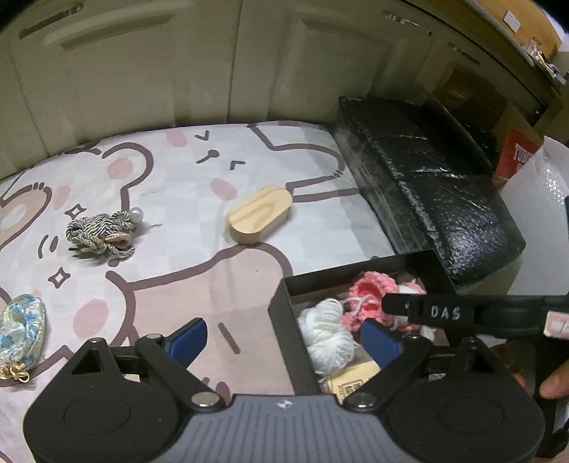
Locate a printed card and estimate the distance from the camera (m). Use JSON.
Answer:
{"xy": [352, 381], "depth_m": 0.219}

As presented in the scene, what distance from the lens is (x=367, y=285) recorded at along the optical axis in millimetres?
249

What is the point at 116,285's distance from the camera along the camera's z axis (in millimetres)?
250

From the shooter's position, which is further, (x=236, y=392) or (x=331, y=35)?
(x=331, y=35)

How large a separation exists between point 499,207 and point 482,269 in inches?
5.91

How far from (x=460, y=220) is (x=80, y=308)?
0.48 metres

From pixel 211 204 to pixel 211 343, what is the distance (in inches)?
6.83

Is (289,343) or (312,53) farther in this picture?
(312,53)

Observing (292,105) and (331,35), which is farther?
(292,105)

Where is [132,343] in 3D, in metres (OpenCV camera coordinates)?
(-0.151, 0.083, 0.225)

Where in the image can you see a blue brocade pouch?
[21,328]

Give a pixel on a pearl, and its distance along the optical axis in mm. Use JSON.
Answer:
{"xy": [136, 215], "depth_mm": 266}

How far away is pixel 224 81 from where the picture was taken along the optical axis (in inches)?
13.20

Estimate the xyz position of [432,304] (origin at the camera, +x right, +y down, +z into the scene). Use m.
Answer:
(0.084, 0.025, 0.132)

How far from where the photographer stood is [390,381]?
68 millimetres

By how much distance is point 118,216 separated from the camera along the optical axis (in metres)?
0.26

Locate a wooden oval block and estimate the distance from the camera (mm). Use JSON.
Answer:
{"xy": [261, 214], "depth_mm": 306}

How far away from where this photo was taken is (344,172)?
1.347 ft

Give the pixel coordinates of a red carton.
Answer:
(516, 160)

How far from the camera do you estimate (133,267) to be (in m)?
0.26

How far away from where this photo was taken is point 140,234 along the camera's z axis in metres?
0.28

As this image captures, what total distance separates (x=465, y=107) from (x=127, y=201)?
0.72 metres
